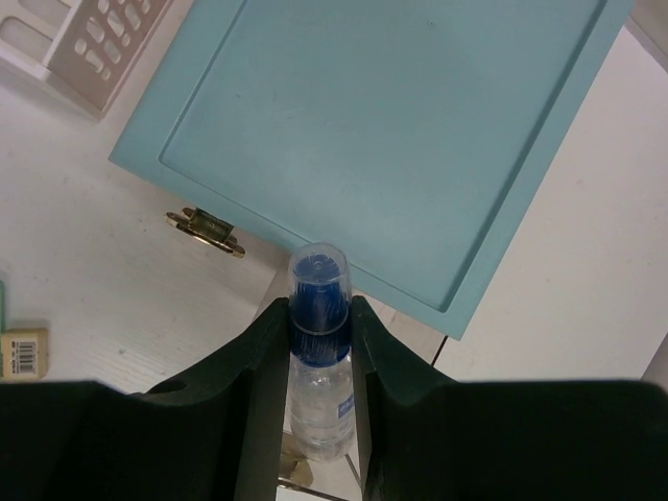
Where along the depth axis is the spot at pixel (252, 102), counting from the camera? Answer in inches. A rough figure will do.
Measured from the camera, the spot at pixel (252, 102) is 6in away.
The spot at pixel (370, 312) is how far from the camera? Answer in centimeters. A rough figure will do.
The spot at pixel (370, 312) sits 13cm from the camera.
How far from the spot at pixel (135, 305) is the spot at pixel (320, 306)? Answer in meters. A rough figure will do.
Taking depth into account, the spot at pixel (320, 306) and the spot at pixel (135, 305) are 0.21m apart.
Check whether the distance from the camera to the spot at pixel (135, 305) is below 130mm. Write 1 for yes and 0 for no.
0
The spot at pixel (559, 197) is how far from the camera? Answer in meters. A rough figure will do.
The camera is separated from the spot at pixel (559, 197) by 0.37m.
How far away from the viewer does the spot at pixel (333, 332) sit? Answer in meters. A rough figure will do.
The camera sees the spot at pixel (333, 332) at a depth of 0.13m.
